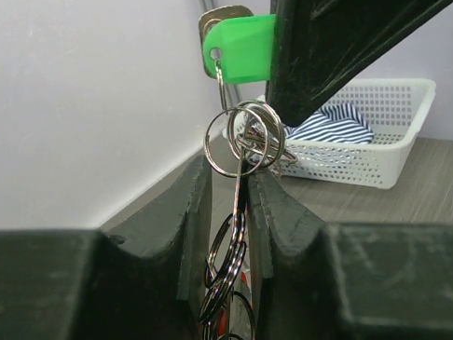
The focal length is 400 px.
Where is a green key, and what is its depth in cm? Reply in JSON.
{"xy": [241, 34], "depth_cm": 13.3}
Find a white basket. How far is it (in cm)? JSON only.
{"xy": [392, 102], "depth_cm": 79.6}
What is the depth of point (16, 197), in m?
0.691
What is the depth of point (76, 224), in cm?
79.0
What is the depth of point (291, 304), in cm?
5.2
